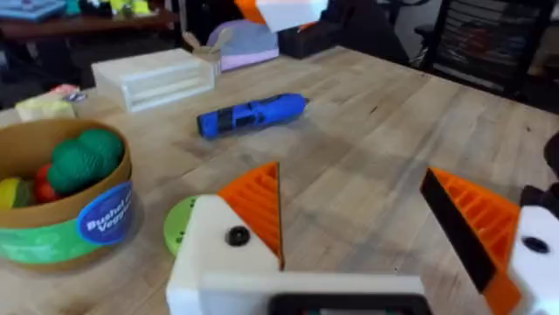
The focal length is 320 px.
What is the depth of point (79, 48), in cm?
169.6
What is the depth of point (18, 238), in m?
0.25
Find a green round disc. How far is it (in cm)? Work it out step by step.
Position in the image: (177, 218)
Edge pixels: (167, 248), (184, 200)
Apparent size = √((184 - 167)² + (248 - 200)²) = 51 px
Real size ≈ 5.8 cm
Depth = focal length · real size / apparent size = 320 · 5.8 / 51 = 36.4 cm
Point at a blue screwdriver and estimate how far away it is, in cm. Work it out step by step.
Position in the image: (265, 112)
Edge pixels: (250, 101), (255, 126)
Apparent size = √((255 - 250)² + (126 - 101)²) = 25 px
Real size ≈ 4.2 cm
Depth = focal length · real size / apparent size = 320 · 4.2 / 25 = 53.8 cm
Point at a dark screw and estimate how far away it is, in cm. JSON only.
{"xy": [238, 236], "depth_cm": 11.6}
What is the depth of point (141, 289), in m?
0.29
